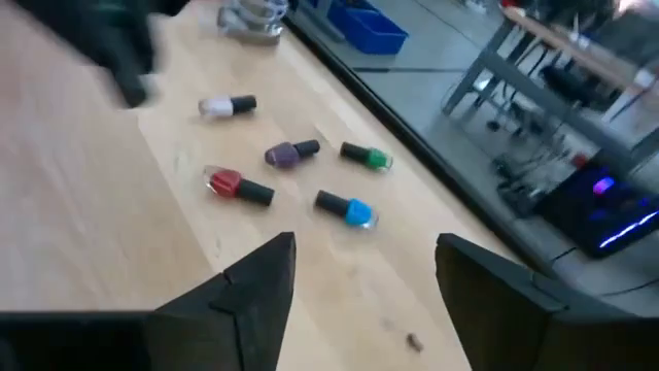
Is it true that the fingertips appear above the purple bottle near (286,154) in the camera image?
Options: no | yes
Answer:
no
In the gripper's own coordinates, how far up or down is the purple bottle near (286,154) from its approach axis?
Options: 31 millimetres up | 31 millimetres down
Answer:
31 millimetres down
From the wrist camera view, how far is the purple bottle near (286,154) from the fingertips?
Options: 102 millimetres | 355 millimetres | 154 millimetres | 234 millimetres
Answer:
234 millimetres
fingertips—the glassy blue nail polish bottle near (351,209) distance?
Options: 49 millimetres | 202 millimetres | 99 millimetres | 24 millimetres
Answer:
202 millimetres
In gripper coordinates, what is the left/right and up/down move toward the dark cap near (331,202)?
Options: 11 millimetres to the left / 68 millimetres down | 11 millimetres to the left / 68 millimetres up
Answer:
11 millimetres to the left / 68 millimetres down
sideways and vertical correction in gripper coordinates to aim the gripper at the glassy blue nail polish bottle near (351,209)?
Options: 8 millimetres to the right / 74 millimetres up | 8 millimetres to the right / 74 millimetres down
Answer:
8 millimetres to the right / 74 millimetres down
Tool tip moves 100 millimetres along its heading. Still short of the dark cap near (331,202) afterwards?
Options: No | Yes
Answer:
Yes
